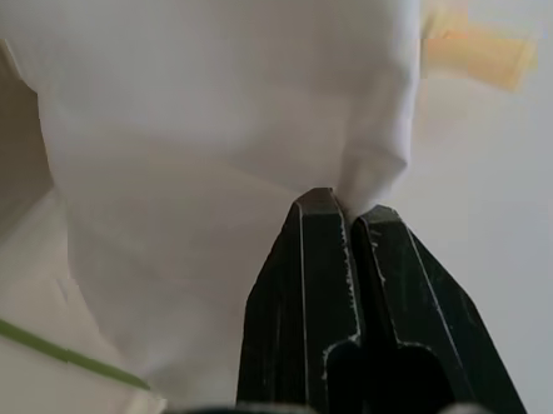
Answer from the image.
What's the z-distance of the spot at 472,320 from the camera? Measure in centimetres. The spot at 472,320 lies at roughly 6.3 cm from the camera.
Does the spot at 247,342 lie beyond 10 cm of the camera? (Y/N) N
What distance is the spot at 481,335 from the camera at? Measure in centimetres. The distance between the lens and the spot at 481,335 is 6.2 cm.
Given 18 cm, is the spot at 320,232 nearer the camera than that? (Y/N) Y
